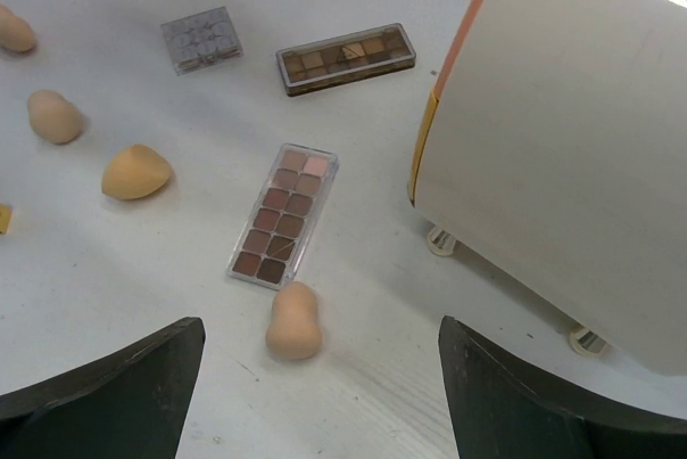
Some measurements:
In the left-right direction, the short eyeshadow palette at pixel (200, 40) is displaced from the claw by 5.4 inches to the left.
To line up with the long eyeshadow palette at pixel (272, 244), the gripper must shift left.
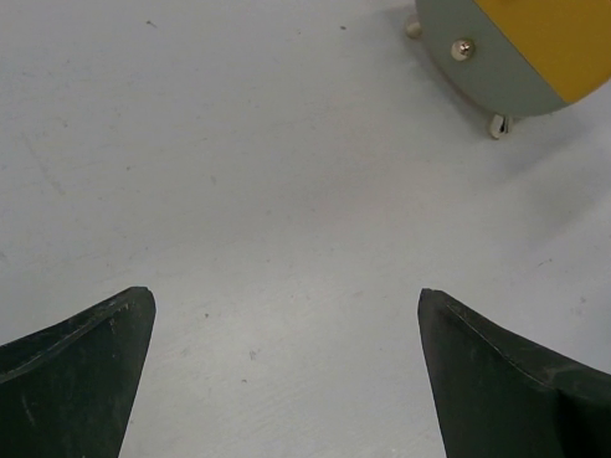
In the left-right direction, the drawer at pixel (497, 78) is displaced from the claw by 7.8 inches to the right.
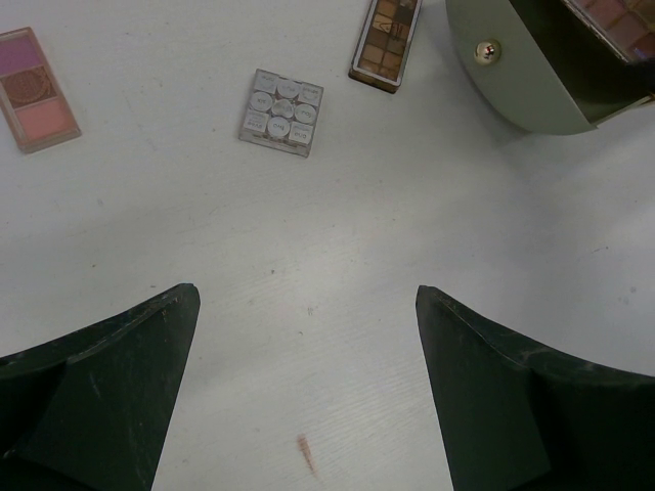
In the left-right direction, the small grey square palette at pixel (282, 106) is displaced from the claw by 1.2 inches to the left.
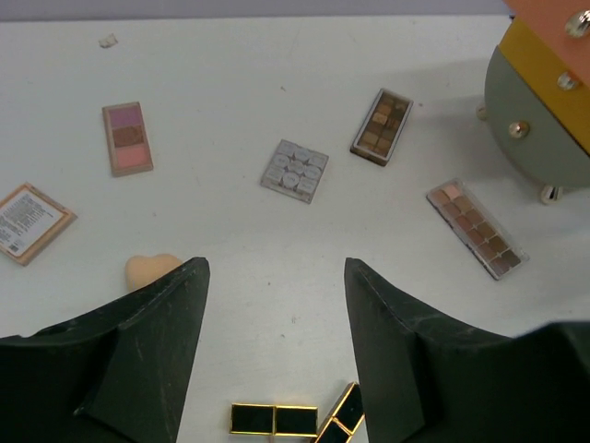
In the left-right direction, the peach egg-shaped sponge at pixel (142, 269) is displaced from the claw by 5.2 inches to the left.
